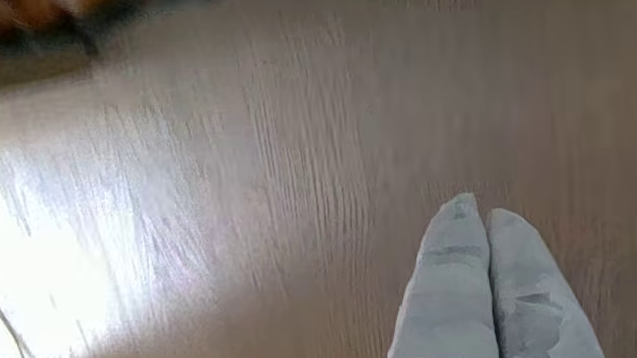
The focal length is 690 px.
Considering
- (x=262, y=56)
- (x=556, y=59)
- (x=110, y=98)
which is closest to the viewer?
(x=556, y=59)

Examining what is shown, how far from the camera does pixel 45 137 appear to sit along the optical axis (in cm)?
87.9

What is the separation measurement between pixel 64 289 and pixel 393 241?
731 millimetres

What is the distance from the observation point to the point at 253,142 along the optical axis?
23.27 inches

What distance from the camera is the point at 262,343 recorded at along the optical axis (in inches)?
28.77

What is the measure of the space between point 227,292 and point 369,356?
0.197 m

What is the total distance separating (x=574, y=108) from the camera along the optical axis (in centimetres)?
37.0

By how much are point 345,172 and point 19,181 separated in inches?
25.52

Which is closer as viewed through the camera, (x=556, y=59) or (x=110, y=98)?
(x=556, y=59)

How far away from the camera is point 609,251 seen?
384 mm

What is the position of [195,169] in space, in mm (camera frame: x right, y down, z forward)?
(-112, -6, 676)

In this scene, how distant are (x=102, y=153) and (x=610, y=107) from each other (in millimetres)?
581

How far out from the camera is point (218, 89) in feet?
1.937

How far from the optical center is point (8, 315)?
1.357 metres

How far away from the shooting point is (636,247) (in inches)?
14.63

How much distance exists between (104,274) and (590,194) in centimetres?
73.3

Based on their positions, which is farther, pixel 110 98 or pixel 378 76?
pixel 110 98

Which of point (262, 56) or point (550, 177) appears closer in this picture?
point (550, 177)

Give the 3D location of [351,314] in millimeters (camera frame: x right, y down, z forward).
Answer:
(30, 119, 599)

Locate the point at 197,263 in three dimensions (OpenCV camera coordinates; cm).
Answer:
(-12.7, 9.2, 75.9)

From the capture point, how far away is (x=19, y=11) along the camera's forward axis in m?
0.380

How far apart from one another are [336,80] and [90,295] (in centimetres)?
67.8

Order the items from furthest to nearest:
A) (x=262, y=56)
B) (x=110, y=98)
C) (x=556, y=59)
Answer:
(x=110, y=98), (x=262, y=56), (x=556, y=59)
